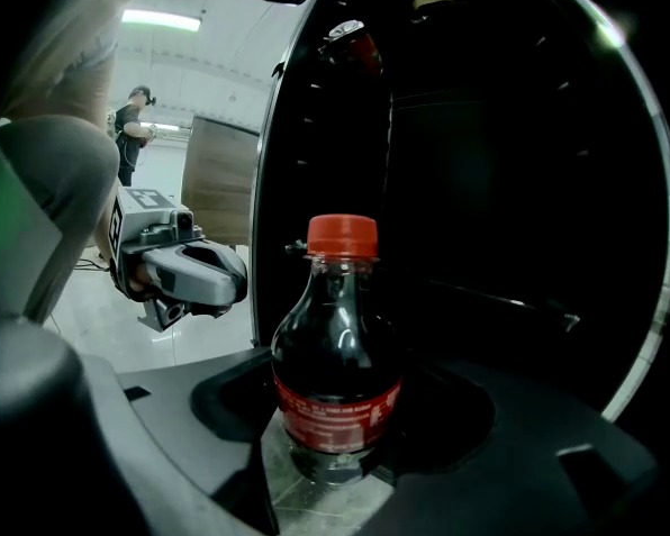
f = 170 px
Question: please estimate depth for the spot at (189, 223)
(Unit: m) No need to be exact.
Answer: Approximately 0.17 metres.

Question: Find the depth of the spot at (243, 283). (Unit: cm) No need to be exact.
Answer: Looks like 15 centimetres.

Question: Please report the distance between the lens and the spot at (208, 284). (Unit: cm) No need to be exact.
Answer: 12 centimetres.

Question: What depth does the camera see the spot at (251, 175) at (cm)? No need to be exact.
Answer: 71 centimetres, roughly.

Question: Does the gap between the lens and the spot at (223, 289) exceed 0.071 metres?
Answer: Yep

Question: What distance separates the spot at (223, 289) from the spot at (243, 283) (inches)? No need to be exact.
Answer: Somewhere around 1 inch.

